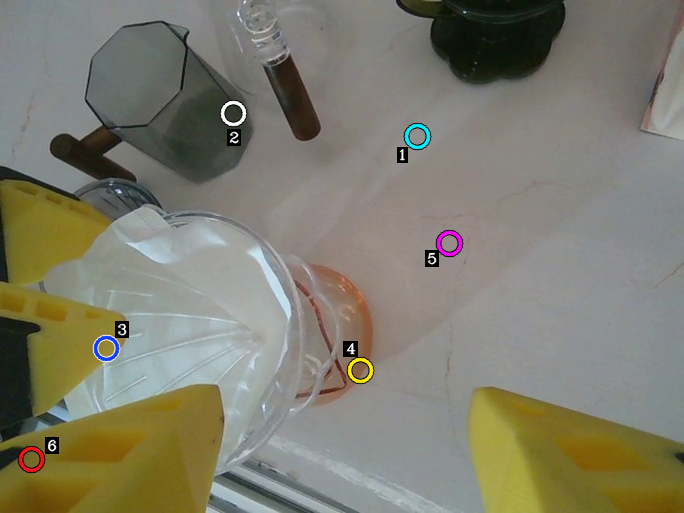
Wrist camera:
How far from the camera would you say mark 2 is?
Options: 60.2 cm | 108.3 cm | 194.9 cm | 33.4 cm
33.4 cm
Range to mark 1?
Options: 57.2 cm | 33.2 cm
33.2 cm
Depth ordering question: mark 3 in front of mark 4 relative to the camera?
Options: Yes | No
Yes
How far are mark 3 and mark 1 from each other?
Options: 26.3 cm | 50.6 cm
26.3 cm
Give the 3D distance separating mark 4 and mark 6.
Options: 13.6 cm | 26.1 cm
26.1 cm
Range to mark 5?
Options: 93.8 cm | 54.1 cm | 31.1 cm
31.1 cm
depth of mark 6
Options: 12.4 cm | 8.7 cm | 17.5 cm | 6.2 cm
6.2 cm
